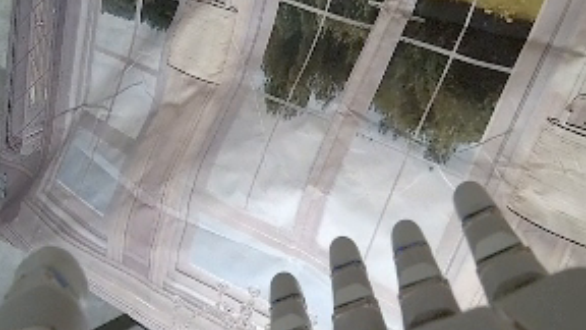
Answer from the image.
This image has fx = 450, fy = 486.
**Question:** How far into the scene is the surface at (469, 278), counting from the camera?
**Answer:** It's about 55.4 cm away.

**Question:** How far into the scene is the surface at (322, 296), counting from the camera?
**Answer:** It's about 65.0 cm away.

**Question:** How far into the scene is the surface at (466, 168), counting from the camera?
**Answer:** It's about 56.0 cm away.

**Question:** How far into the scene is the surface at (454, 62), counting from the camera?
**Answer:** It's about 59.5 cm away.

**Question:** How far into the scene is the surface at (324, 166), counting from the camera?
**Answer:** It's about 62.6 cm away.

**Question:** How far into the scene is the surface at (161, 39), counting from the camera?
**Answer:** It's about 81.2 cm away.

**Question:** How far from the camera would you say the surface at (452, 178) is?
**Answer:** It's about 56.3 cm away.

